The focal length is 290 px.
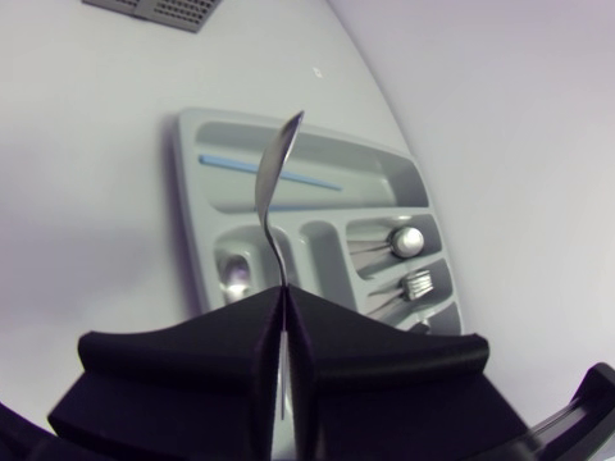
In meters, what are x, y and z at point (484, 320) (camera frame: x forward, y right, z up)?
(0.557, 0.409, -0.210)

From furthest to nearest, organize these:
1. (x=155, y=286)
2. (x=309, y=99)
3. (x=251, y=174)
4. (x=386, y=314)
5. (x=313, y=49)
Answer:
(x=313, y=49)
(x=309, y=99)
(x=386, y=314)
(x=251, y=174)
(x=155, y=286)

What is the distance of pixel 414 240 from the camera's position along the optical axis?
0.390 metres

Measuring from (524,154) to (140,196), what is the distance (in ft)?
2.081

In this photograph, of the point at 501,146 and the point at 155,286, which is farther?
the point at 501,146

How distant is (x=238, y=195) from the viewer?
0.765 ft

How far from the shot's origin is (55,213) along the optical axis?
0.126 meters

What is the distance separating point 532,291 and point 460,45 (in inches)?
21.68

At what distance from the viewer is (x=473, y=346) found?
0.042 meters

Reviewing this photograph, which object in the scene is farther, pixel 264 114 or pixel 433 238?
pixel 433 238

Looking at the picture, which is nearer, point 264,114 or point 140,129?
point 140,129

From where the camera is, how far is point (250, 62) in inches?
11.88

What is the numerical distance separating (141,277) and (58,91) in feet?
0.503

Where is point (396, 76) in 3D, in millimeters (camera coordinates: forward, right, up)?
(595, 216, 359)

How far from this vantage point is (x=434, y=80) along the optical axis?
54.0 centimetres

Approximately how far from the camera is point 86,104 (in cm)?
15.2

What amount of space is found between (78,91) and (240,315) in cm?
21.1

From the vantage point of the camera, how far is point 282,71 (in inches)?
13.53

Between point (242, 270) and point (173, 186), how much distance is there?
0.079 meters

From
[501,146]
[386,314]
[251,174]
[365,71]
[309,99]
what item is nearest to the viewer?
[251,174]

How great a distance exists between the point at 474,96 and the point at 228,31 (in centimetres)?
49.8

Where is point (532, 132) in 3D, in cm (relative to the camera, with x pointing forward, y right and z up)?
(43.2, 45.8, 18.7)

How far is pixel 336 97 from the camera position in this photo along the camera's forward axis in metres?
0.425
